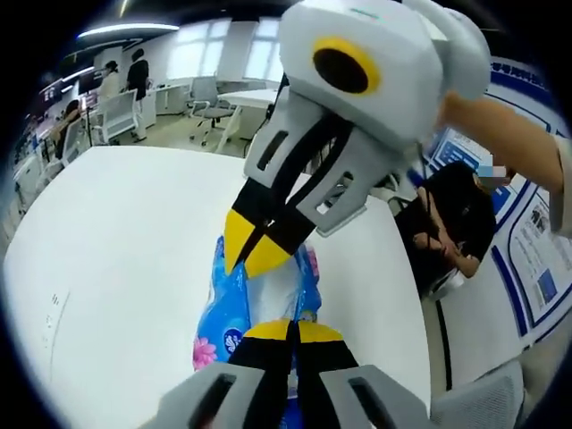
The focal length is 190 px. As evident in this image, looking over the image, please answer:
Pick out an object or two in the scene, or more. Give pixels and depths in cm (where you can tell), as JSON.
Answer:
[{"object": "white table", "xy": [116, 250]}, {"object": "blue soft pack", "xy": [234, 308], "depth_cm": 10.7}]

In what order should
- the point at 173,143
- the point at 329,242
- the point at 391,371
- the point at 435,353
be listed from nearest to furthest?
the point at 391,371 < the point at 329,242 < the point at 435,353 < the point at 173,143

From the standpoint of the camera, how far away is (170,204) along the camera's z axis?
28.0 centimetres

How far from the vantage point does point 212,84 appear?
6.106ft

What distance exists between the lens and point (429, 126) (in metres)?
0.05

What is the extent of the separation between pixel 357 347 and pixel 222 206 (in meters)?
0.30

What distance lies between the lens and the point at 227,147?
2124 millimetres

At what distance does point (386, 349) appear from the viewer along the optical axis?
19.9 cm

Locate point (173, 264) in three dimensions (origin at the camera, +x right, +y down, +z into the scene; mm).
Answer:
(-161, 42, 211)

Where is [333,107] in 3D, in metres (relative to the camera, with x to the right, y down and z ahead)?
(0.019, -0.062, 0.076)

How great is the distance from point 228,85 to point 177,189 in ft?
13.23

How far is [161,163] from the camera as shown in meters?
0.36

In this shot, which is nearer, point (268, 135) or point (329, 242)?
point (268, 135)

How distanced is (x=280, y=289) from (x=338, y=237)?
0.22m

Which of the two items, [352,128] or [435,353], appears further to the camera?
[435,353]

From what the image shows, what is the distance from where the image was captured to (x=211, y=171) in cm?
37.7

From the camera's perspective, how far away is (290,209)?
10.0cm

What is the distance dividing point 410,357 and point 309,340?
235mm
